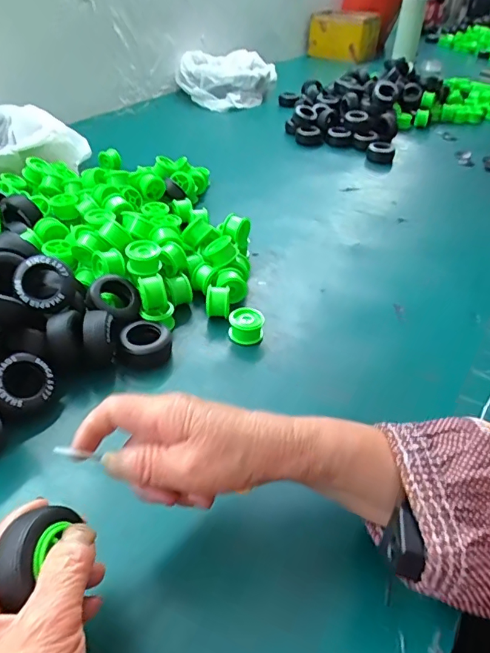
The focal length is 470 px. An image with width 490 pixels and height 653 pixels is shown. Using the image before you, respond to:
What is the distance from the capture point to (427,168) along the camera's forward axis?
88.7cm

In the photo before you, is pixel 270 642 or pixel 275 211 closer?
pixel 270 642

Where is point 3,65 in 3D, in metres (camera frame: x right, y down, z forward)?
(-0.644, -0.697, 1.262)

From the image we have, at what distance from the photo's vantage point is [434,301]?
545 mm

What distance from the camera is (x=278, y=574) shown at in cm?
32.2

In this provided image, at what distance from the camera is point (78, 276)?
0.50 m

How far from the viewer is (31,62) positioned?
1.24 metres

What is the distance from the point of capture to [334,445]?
0.896 feet

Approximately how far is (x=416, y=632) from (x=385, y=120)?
0.98m

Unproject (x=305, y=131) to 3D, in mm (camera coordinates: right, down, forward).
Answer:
(123, -398, 966)

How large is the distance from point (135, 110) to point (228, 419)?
1035 millimetres

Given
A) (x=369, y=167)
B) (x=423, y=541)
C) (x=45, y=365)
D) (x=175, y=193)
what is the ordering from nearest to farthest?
(x=423, y=541)
(x=45, y=365)
(x=175, y=193)
(x=369, y=167)

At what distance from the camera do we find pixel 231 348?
18.18 inches

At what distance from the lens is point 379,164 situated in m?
0.88

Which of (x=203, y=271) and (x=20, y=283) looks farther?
(x=203, y=271)

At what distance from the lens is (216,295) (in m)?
0.48

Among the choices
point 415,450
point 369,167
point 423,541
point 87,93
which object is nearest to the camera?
point 423,541

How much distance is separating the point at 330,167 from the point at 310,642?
30.46 inches

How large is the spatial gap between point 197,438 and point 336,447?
0.08 m

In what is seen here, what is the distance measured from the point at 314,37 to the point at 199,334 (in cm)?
187.7

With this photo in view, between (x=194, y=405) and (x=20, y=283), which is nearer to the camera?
(x=194, y=405)

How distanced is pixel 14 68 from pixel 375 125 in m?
0.97

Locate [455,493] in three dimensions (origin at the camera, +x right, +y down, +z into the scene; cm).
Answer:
(11.5, 9.1, 25.9)
